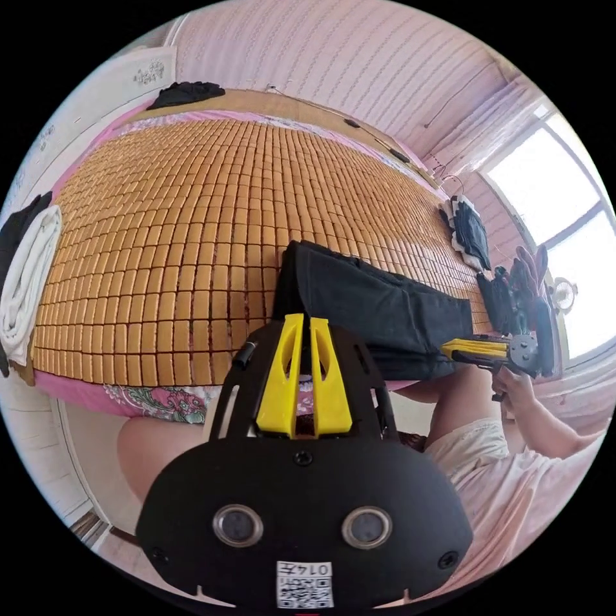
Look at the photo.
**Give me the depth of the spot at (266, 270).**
About 11.0 inches from the camera.

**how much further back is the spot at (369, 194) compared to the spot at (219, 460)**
About 17.9 inches.

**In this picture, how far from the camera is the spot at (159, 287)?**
I'd say 8.3 inches.

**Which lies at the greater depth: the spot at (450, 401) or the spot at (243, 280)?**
The spot at (450, 401) is deeper.

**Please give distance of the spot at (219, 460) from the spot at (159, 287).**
They're about 10.3 inches apart.

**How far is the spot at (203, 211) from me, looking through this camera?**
Approximately 10.7 inches.

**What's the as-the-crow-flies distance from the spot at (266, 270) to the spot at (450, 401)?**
Just about 20.8 inches.

